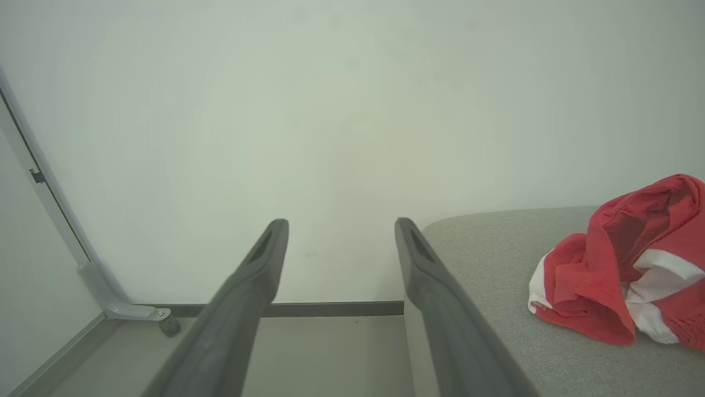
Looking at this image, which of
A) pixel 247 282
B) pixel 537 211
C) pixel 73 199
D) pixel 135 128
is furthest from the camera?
pixel 73 199

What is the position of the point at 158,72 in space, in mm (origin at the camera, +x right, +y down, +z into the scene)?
(-381, -289, 516)

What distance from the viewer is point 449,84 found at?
0.48m

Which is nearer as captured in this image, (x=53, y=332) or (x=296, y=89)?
(x=296, y=89)

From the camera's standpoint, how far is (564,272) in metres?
0.28

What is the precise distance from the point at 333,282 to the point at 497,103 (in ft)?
1.78

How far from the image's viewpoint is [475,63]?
1.500 ft

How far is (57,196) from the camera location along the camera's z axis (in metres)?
0.66

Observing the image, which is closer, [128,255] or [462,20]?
[462,20]

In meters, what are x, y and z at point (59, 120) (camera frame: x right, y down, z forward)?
(-0.667, -0.225, 0.578)

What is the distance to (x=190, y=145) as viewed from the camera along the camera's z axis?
578 millimetres

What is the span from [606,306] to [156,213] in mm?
847

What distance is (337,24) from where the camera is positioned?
45.4 centimetres

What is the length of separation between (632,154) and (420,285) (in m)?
0.67

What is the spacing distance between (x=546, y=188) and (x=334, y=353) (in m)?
0.60

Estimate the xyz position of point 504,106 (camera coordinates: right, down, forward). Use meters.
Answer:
(0.277, -0.205, 0.483)

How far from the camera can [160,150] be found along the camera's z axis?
591 millimetres

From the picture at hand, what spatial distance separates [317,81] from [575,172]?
53.3 cm

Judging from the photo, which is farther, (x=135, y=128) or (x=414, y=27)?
(x=135, y=128)

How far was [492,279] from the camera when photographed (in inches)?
13.54

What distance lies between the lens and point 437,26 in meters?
0.44

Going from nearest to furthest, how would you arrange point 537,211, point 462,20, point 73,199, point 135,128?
point 462,20, point 537,211, point 135,128, point 73,199

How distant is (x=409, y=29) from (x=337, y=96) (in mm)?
163
